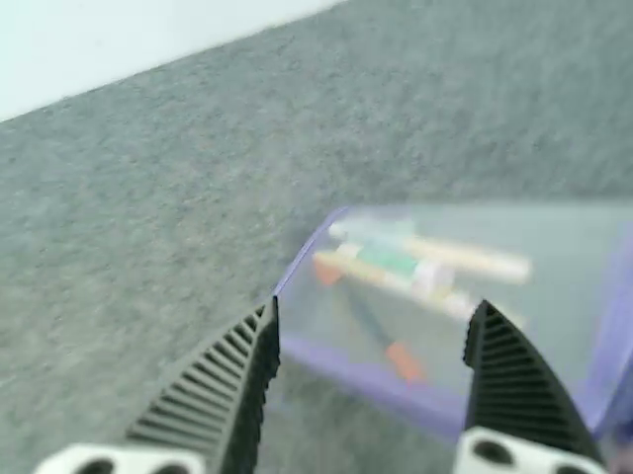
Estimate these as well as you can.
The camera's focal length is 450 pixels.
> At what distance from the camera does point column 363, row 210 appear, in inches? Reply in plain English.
The distance between the lens and point column 363, row 210 is 14.1in.
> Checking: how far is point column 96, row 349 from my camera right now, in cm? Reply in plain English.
The camera sees point column 96, row 349 at a depth of 30.7cm.
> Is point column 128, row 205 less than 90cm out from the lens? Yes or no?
Yes.
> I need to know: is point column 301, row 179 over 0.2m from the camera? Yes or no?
Yes.
